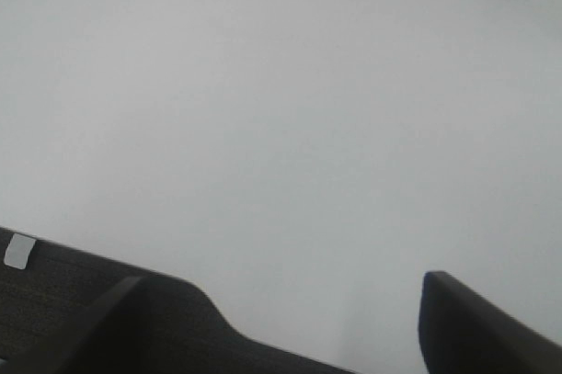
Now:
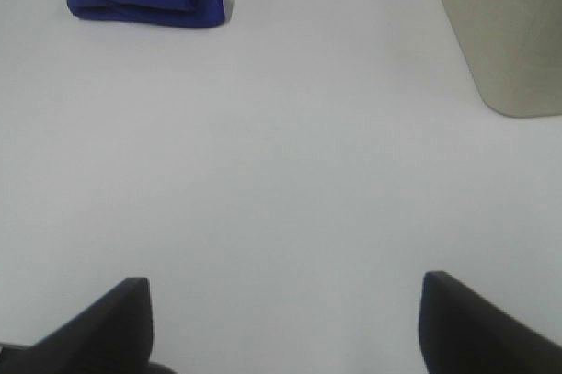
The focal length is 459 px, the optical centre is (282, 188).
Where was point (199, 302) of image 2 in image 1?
[236, 233]
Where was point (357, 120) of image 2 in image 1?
[437, 52]
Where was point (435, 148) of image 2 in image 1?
[524, 97]
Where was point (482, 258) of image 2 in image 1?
[553, 233]
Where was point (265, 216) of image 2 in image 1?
[316, 151]
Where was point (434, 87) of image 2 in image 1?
[537, 22]
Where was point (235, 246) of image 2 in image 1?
[281, 179]
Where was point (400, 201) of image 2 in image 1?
[471, 155]
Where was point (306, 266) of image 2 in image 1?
[354, 213]
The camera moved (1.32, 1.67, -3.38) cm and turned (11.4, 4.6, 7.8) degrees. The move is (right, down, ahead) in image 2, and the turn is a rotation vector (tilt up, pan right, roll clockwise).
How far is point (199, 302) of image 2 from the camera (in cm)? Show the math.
In image 1: (236, 233)
Lens distortion: small
With the camera's turn undone = (236, 233) rotated by (-11.4, -4.6, -7.8) degrees = (209, 338)
Disparity in y = 338 - 302 = 36 px
Pixels from centre = 338 - 188 = 150 px
Depth = (focal length · move down - pixels from centre · move ahead) / disparity = (459 · 1.67 - 150 · (-3.38)) / 36 = (766.53 - (-507)) / 36 = 1273.53 / 36 = 35.4 cm
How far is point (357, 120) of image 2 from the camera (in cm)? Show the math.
In image 1: (437, 52)
Lens distortion: small
With the camera's turn undone = (437, 52) rotated by (-11.4, -4.6, -7.8) degrees = (379, 133)
Disparity in x = 379 - 357 = 22 px
Pixels from centre = 379 - 282 = 97 px
Depth = (focal length · move right - pixels from centre · move ahead) / disparity = (459 · 1.32 - 97 · (-3.38)) / 22 = (605.88 - (-327.86)) / 22 = 933.74 / 22 = 42.4 cm
